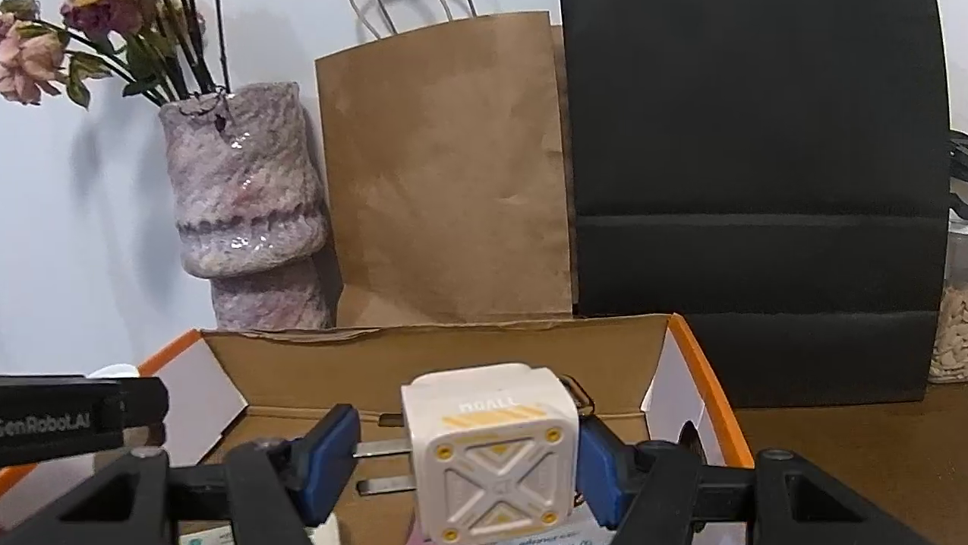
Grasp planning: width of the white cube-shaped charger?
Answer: 3.7 cm.
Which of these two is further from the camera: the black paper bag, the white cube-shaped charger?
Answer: The black paper bag.
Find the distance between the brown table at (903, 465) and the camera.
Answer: 24.2 cm.
